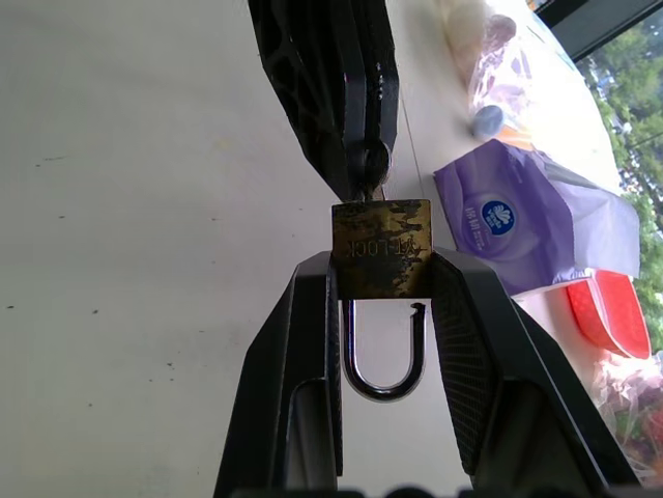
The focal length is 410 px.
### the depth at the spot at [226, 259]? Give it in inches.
Looks like 7.3 in.

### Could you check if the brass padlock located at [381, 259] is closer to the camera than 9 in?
yes

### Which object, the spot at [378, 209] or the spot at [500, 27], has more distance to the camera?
The spot at [500, 27] is the more distant one.

